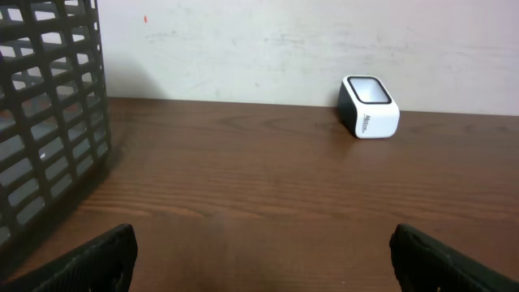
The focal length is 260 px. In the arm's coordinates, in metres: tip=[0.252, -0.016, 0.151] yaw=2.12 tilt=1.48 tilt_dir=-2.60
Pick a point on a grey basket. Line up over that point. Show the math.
Grey basket: pixel (54, 132)
Spot straight below the gripper: below the image
Gap right in the image: about -0.194 m
Gap up in the image: about 0.155 m
Image right, in the arm's axes = (cos(yaw), sin(yaw)) = (cos(2.12), sin(2.12)) = (-0.522, 0.853)
Image up, in the arm's axes = (-sin(yaw), cos(yaw)) = (-0.853, -0.522)
Move = gap right * image right + gap up * image up = -0.194 * (-0.522, 0.853) + 0.155 * (-0.853, -0.522) = (-0.031, -0.246) m
Target = tip + move = (0.252, -0.016) + (-0.031, -0.246) = (0.221, -0.262) m
Distance to move = sqrt((-0.031)^2 + (-0.246)^2) = 0.248 m
Lined up before the move (within 0.02 m)? 0.248 >= 0.02, so no
